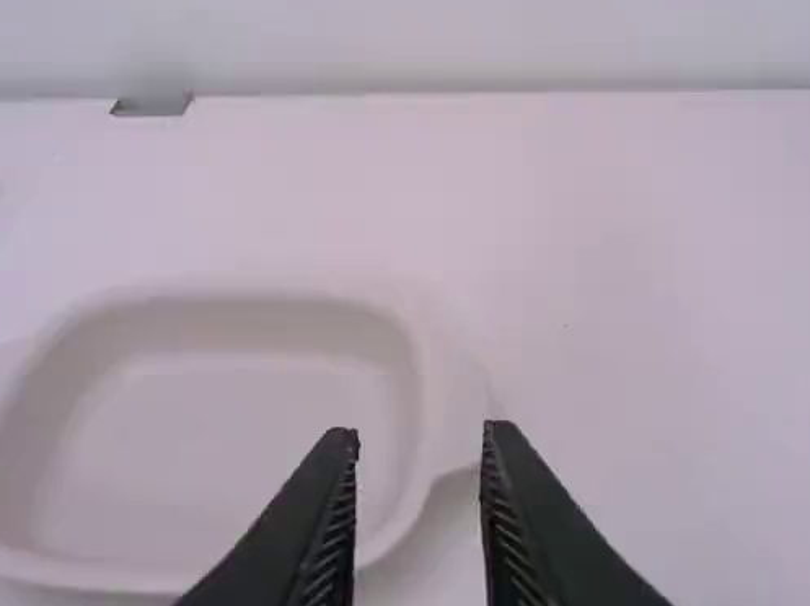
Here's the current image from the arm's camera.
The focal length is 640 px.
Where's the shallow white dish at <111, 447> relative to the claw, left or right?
Left
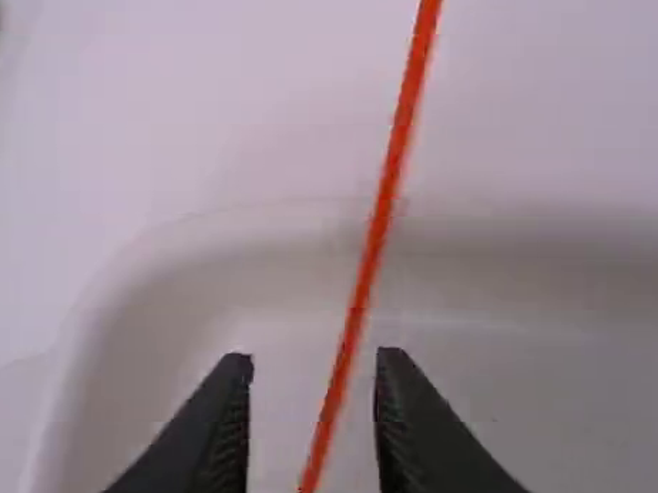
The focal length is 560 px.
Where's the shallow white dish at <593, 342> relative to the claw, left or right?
Right
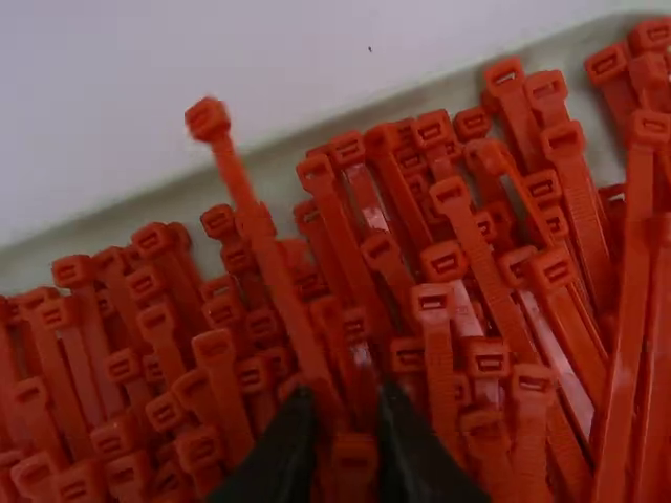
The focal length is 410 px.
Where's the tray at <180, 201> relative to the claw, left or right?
Left
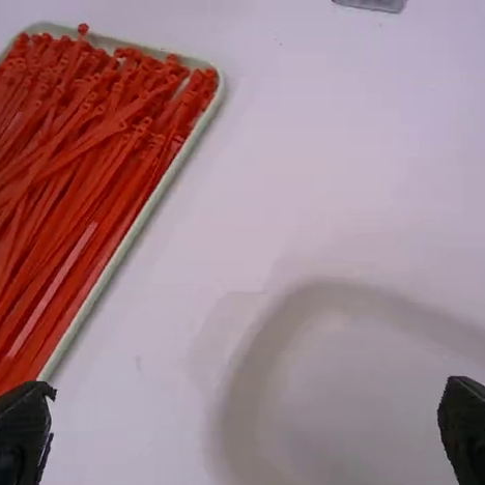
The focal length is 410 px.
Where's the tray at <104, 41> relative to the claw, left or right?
Left
